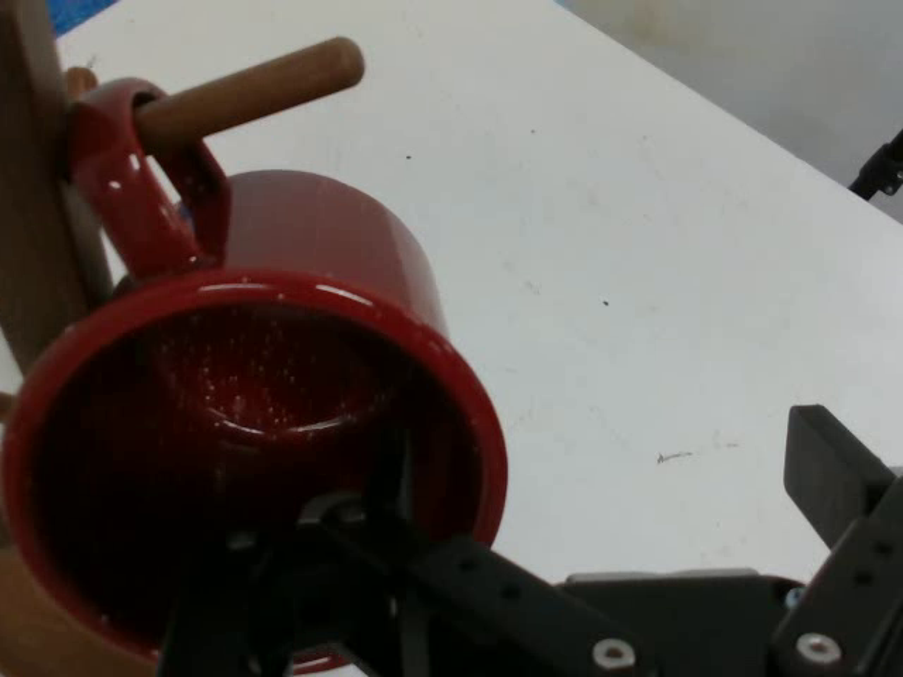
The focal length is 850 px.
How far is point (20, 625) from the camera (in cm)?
34.1
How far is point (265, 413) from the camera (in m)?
0.243
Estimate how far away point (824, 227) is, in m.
0.569
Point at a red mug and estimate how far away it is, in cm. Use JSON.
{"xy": [230, 394], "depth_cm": 24.1}
